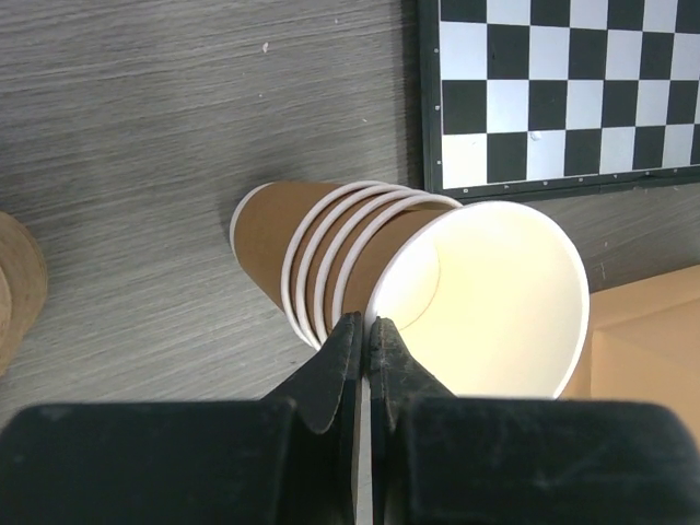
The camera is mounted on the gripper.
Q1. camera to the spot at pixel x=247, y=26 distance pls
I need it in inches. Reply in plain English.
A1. Roughly 11.1 inches from the viewpoint.

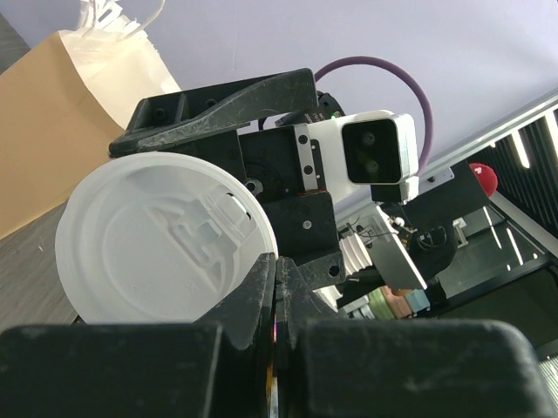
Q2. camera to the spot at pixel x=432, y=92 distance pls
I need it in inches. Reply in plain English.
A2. Roughly 32.6 inches from the viewpoint.

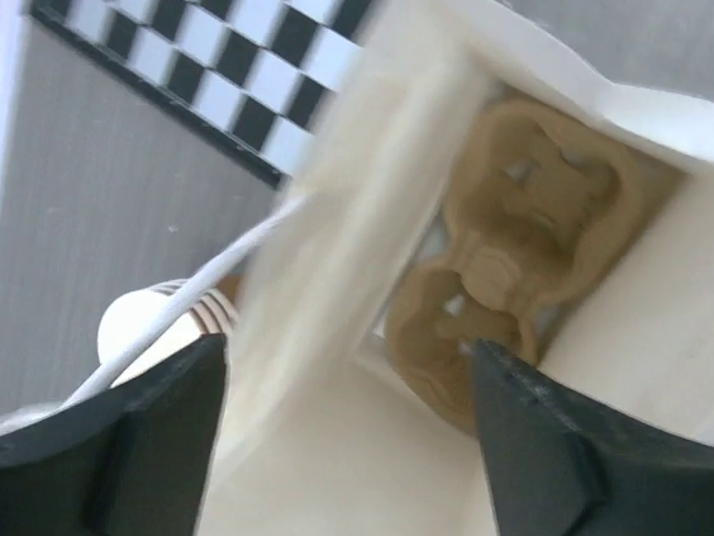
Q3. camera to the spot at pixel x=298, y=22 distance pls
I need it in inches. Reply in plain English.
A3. Roughly 15.6 inches from the viewpoint.

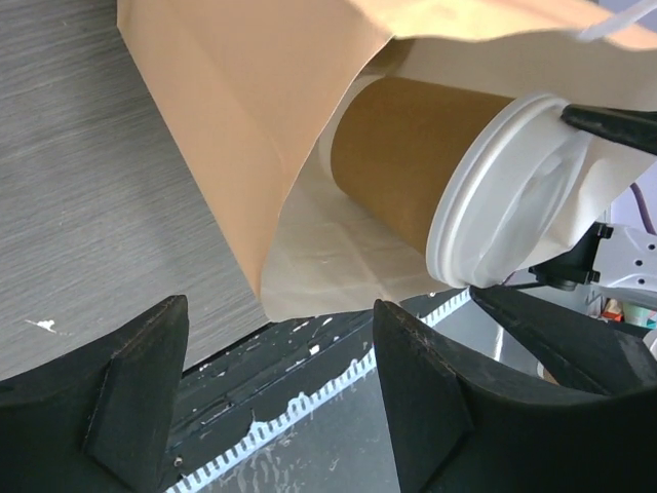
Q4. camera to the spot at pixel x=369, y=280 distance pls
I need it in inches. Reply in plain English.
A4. Roughly 8.3 inches from the viewpoint.

